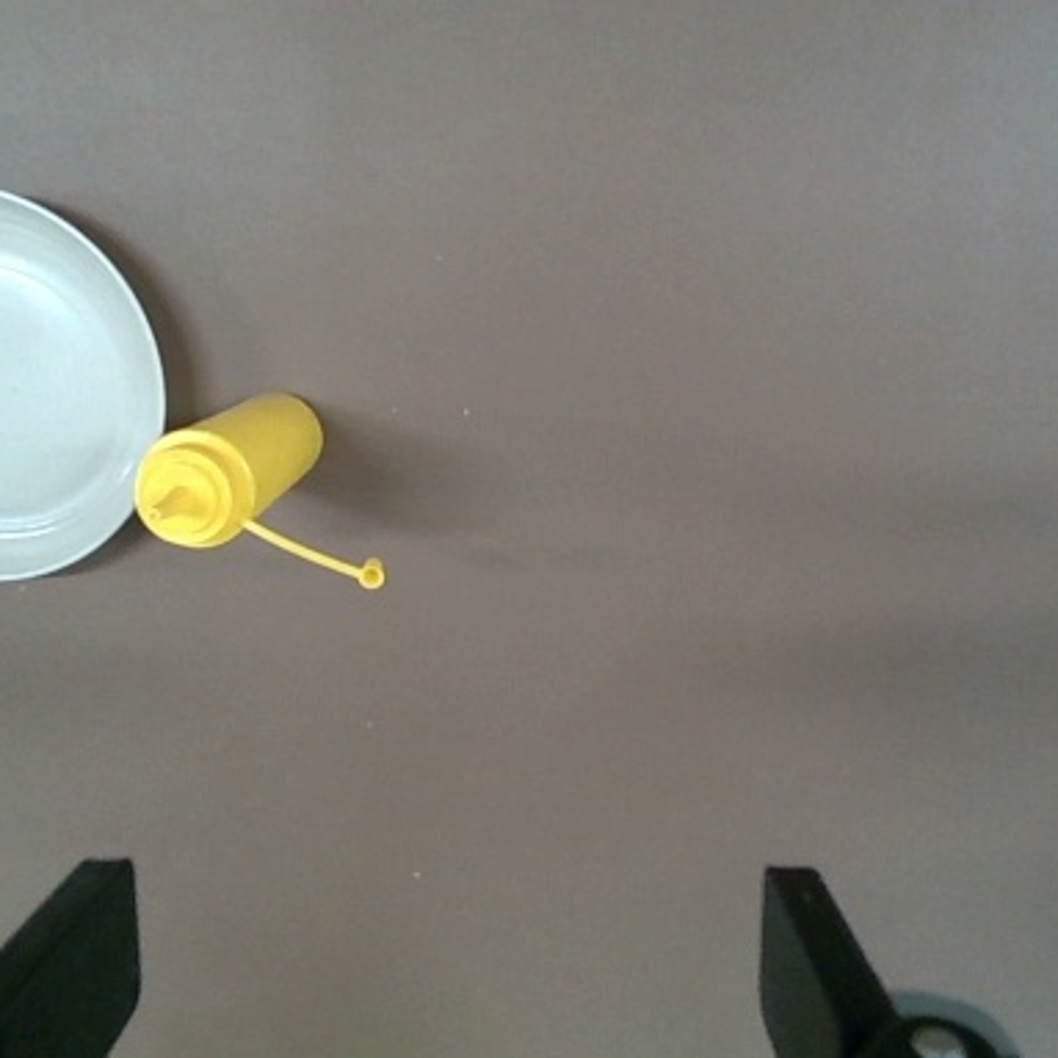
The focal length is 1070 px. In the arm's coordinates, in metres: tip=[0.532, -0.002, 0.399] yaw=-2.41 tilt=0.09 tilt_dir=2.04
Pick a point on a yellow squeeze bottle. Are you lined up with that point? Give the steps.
Yellow squeeze bottle: pixel (211, 476)
Spot straight below the gripper: (517, 462)
Gap right in the image ≈ -0.111 m
Gap up in the image ≈ 0.023 m
Image right, in the arm's axes = (cos(yaw), sin(yaw)) = (cos(-2.41), sin(-2.41)) = (-0.744, -0.668)
Image up, in the arm's axes = (-sin(yaw), cos(yaw)) = (0.668, -0.744)
Move = gap right × image right + gap up × image up = -0.111 × (-0.744, -0.668) + 0.023 × (0.668, -0.744) = (0.098, 0.057) m
Target = tip + move = (0.532, -0.002) + (0.098, 0.057) = (0.630, 0.055) m
Length of the move = √(0.098² + 0.057²) = 0.113 m
Lined up (within 0.02 m)? 0.113 ≥ 0.02, so no
